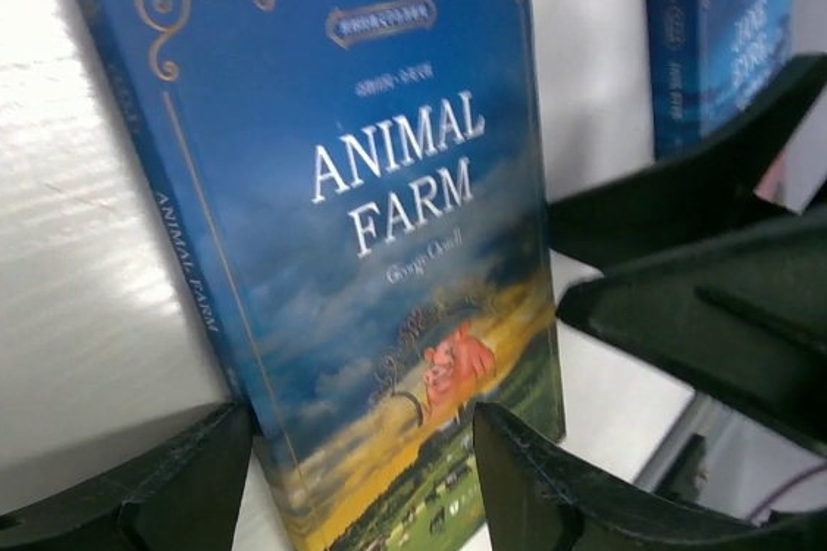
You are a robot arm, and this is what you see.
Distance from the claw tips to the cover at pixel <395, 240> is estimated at 0.05 m.
